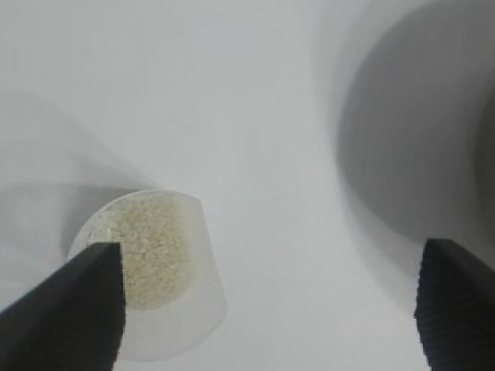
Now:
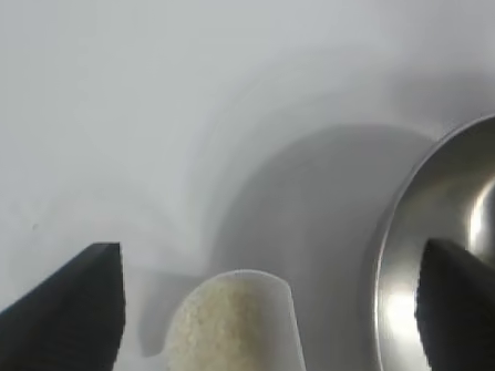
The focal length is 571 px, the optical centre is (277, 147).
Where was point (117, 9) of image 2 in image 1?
out of view
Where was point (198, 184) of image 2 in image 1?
[110, 89]
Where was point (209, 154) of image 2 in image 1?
[120, 55]
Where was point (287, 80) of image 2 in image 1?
out of view
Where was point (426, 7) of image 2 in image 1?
out of view
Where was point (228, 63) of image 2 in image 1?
out of view
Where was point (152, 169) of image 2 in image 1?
[56, 77]
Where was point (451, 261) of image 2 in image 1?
on the gripper
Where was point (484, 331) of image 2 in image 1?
on the gripper
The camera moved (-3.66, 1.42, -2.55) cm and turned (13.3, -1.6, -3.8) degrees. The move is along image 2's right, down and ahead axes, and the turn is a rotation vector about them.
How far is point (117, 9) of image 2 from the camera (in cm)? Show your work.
In image 1: out of view, so can't triangulate
Depth ≈ 36.1 cm
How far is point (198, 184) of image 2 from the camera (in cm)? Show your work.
In image 1: (110, 89)
Lens distortion: small
Corrected for the turn = (110, 89) rotated by (-13.3, 1.6, 3.8) degrees = (127, 212)
Disparity in x = 127 − 198 = -71 px
Pixels from centre = 127 − 277 = -150 px
Depth = (focal length × move right − pixels from centre × move ahead) ÷ disparity = (571 × (-3.66) − (-150) × (-2.55)) ÷ (-71) = (-2089.86 − 382.5) ÷ (-71) = -2472.36 ÷ (-71) = 34.8 cm
